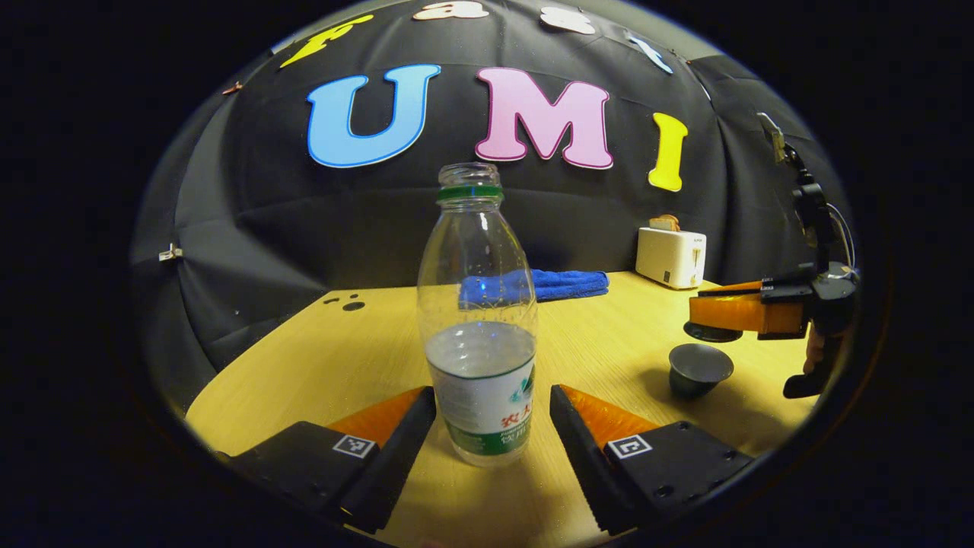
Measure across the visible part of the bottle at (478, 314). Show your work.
Real span ~ 5.4 cm
Edges: (418, 316), (536, 313)
Span in pixels = sqrt((536 - 418)**2 + (316 - 313)**2) = 118 px
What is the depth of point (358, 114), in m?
0.35
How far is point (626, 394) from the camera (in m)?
0.20
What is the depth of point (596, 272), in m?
0.53
